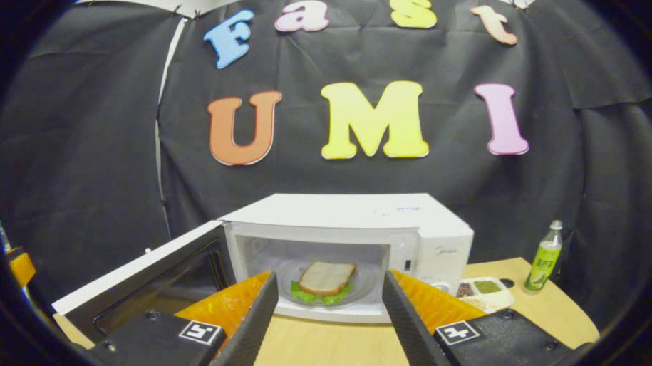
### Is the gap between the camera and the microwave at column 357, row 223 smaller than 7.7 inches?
No.

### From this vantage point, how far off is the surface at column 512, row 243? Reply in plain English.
It's 24.1 inches away.

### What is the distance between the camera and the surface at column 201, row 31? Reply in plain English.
Maybe 29.1 inches.

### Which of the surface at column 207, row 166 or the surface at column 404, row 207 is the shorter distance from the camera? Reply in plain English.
The surface at column 404, row 207, I think.

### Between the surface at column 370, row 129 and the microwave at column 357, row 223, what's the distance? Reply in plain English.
Just about 17.4 inches.

